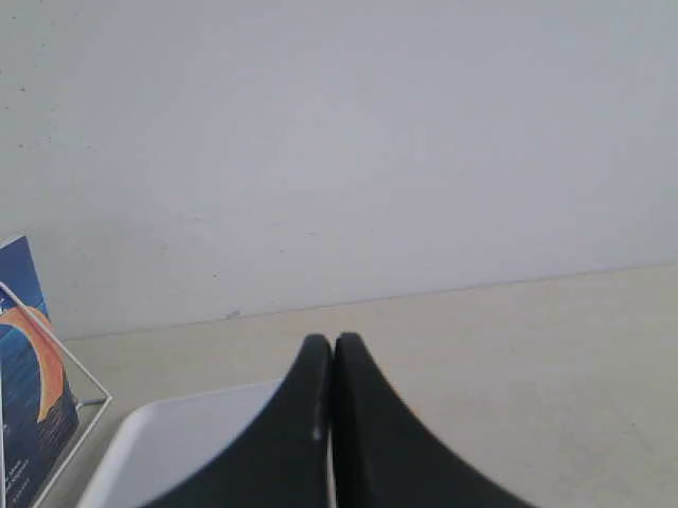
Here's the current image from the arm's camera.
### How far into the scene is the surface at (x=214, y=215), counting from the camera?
0.680 m

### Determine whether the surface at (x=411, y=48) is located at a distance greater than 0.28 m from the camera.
yes

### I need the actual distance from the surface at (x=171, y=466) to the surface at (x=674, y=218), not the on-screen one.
0.628 m

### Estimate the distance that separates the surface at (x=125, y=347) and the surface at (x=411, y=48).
0.528 m

